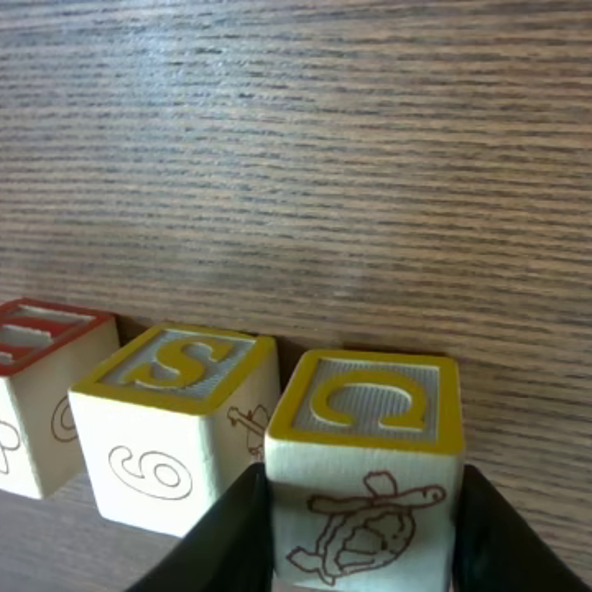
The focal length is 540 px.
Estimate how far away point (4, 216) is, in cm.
12.3
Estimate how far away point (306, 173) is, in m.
0.098
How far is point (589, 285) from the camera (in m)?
0.092
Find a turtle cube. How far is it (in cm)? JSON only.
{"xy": [364, 451], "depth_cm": 7.6}
